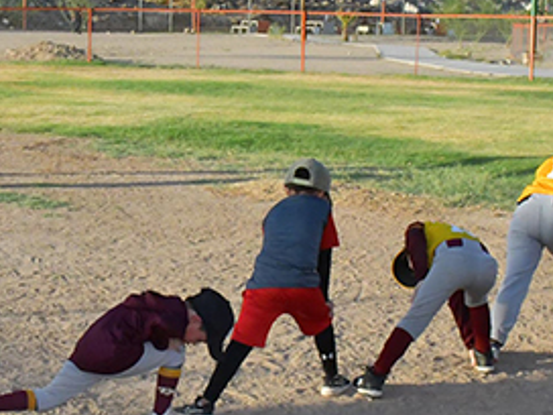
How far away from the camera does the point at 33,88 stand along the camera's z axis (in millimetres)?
22725

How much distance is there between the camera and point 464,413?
16.3ft

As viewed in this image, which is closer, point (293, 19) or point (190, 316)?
point (190, 316)

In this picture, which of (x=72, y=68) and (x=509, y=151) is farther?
(x=72, y=68)

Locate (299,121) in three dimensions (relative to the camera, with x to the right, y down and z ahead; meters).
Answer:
(0.33, -1.27, 16.68)

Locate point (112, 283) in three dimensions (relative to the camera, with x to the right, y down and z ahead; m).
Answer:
(-1.00, 0.47, 6.91)

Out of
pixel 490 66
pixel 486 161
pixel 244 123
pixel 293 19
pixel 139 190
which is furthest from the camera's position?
pixel 293 19

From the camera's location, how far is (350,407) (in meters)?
4.97

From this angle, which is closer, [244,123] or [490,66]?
[244,123]

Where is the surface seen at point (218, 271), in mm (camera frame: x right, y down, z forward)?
(-377, 412, 7352)

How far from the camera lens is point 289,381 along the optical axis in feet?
17.3

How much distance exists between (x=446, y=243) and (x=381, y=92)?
60.9 feet

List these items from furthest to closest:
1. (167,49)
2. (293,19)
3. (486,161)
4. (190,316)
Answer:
(293,19)
(167,49)
(486,161)
(190,316)

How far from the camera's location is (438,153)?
1315cm

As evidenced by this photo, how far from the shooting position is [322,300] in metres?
4.79

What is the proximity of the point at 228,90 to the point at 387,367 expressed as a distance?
18128 millimetres

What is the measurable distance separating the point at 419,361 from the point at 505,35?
52.9 m

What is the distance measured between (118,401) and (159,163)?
24.4ft

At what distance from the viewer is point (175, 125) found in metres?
15.7

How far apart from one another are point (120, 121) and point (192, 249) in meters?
8.66

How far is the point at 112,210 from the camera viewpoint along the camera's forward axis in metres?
9.40

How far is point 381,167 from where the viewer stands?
1200cm

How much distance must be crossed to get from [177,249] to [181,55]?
32.5 metres
